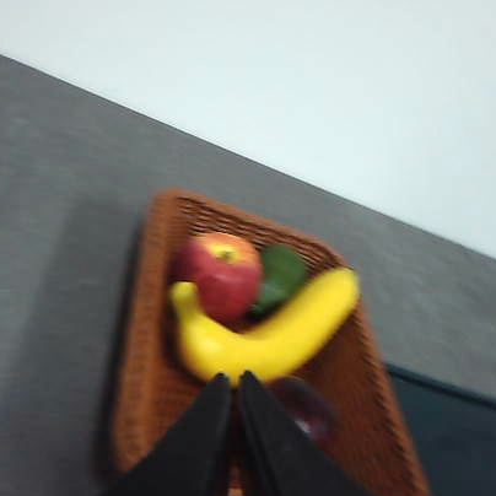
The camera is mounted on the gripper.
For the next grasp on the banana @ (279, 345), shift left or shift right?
That's right.
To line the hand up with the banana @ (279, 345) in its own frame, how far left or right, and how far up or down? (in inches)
The alignment correction needed for the banana @ (279, 345) in gripper coordinates is 1.2 inches right and 5.0 inches down.
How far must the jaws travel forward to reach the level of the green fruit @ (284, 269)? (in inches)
12.6 inches forward.
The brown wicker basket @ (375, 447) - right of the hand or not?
Yes
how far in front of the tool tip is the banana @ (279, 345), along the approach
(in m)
Roughly 0.242 metres.
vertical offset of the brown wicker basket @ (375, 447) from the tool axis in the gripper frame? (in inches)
You'd move 7.1 inches down.
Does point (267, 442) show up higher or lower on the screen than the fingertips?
Point (267, 442) is lower in the image.
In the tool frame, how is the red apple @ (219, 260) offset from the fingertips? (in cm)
The gripper should go 1.3 centimetres left, 7.4 centimetres down and 27.1 centimetres forward.
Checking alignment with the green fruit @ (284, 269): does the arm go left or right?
Right.
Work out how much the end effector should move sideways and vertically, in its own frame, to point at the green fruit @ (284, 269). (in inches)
You'd move 1.6 inches right and 4.0 inches down.
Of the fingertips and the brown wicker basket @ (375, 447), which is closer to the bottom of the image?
The brown wicker basket @ (375, 447) is nearer the bottom of the image than the fingertips.
